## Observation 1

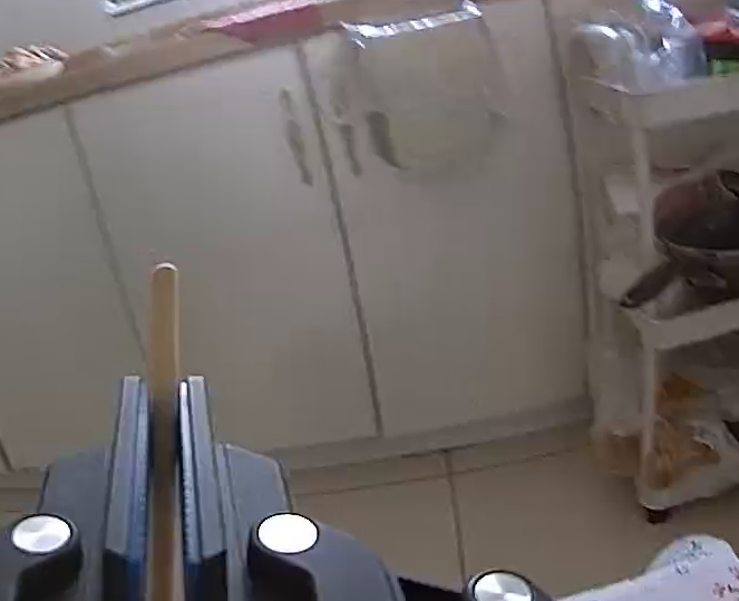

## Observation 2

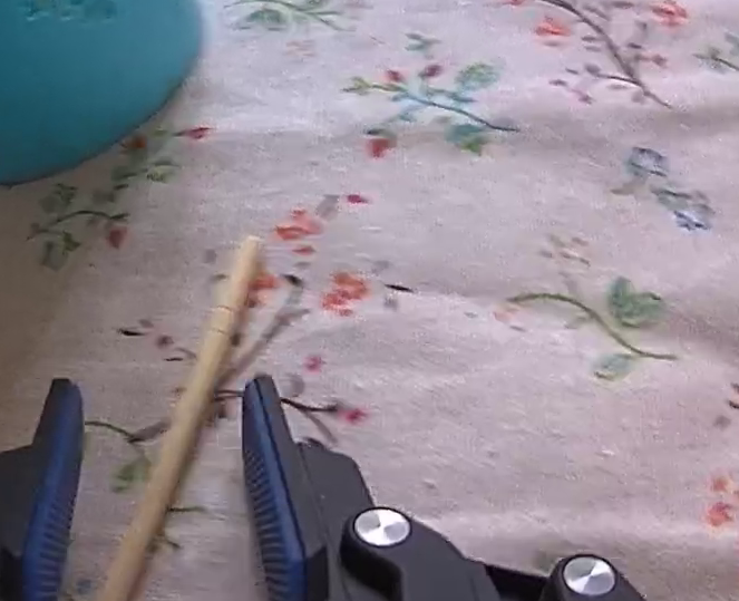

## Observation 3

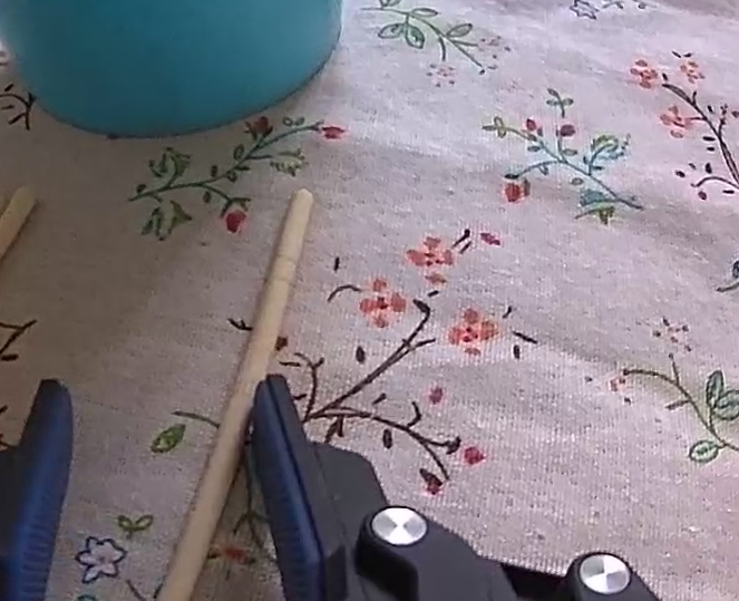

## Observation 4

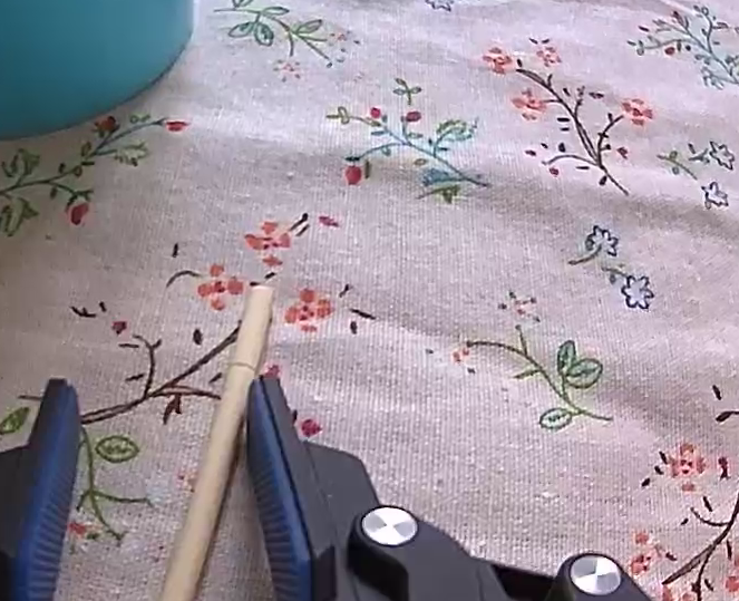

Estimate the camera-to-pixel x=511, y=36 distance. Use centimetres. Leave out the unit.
20.3

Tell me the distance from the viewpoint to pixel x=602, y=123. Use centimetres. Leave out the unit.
18.7

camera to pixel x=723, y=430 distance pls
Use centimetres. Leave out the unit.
14.0

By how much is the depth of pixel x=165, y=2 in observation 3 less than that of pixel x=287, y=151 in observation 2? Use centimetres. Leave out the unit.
3.2

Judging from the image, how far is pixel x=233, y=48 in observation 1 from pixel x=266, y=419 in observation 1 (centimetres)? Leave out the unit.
62.8

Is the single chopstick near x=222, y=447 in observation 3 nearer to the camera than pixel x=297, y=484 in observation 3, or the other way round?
pixel x=297, y=484 in observation 3

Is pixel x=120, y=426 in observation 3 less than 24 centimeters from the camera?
Yes

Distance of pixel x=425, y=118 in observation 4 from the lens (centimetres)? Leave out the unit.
18.0

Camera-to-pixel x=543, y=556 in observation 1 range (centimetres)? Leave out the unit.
95.6

